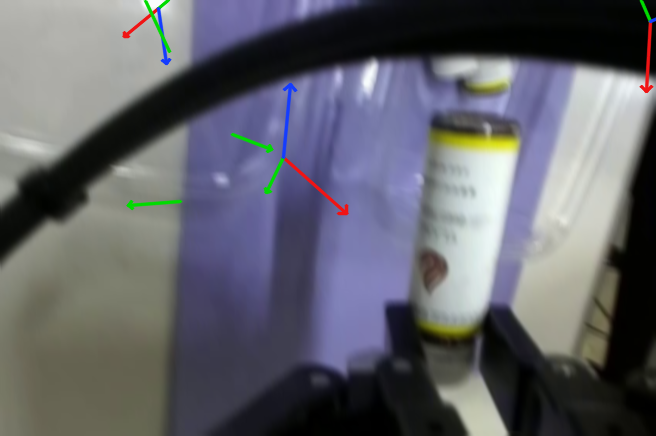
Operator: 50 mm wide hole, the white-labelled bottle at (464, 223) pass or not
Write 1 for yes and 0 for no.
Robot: 1
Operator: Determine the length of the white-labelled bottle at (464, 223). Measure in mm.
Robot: 78 mm
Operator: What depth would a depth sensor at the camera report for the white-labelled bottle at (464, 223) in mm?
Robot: 150 mm
